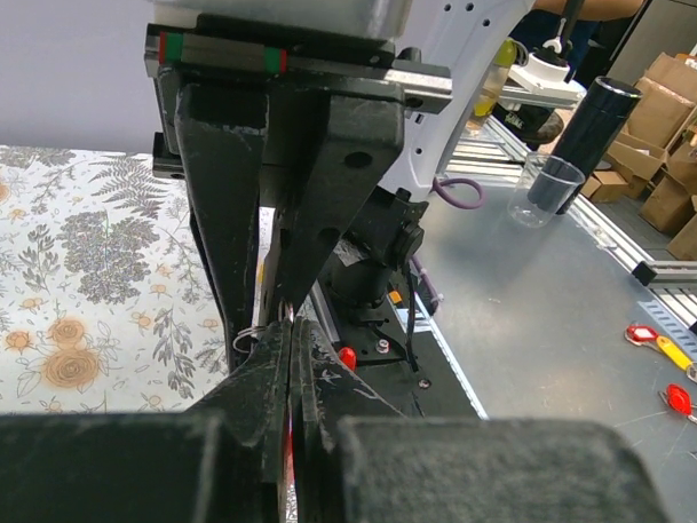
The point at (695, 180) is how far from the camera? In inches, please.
Measured from the camera, the point at (695, 180) is 119.1 in away.
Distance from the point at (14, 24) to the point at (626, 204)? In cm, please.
The point at (626, 204) and the point at (14, 24) sit about 342.1 cm from each other.
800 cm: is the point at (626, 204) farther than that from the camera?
no
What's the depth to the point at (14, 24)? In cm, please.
Measured from the camera, the point at (14, 24) is 55.0 cm away.
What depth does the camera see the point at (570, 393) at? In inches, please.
Measured from the camera, the point at (570, 393) is 21.1 in away.
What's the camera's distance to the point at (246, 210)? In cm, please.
From the viewpoint of this photo, the point at (246, 210) is 13.8 cm away.
